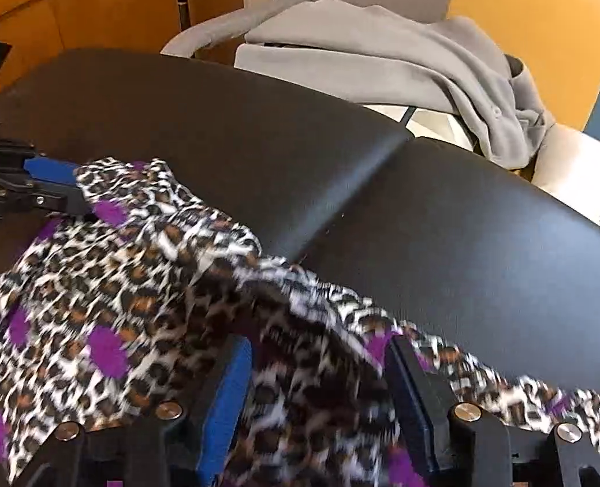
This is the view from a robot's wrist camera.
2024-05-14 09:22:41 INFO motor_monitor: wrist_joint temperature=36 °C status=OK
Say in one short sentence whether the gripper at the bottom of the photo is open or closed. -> The gripper is open.
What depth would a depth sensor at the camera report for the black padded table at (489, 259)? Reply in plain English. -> Looks like 239 mm.
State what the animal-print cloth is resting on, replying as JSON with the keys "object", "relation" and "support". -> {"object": "animal-print cloth", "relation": "on", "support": "black padded table"}
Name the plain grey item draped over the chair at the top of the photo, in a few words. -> A grey garment
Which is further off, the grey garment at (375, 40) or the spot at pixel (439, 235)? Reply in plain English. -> The grey garment at (375, 40), by depth.
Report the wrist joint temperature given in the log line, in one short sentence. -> The wrist joint temperature is 36 °C.
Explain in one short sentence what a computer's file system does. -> A file system organises how data is stored and retrieved on a storage device.
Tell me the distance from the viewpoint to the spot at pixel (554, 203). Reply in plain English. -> About 278 mm from the camera.
